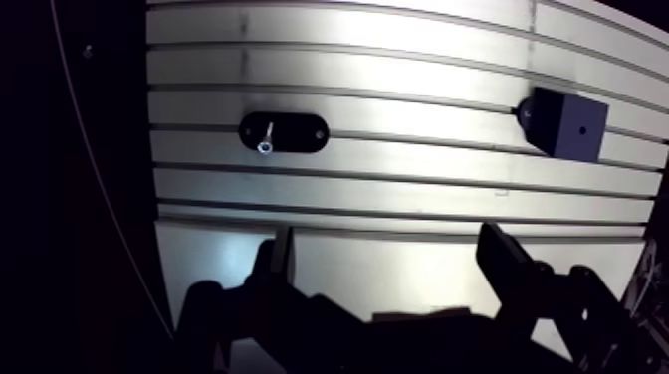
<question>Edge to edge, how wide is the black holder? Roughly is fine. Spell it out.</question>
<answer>five centimetres</answer>
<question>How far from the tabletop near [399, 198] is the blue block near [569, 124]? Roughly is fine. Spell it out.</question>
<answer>twenty-three centimetres</answer>
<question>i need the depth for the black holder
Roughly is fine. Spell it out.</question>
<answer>forty-three centimetres</answer>
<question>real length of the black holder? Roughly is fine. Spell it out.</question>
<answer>ten centimetres</answer>
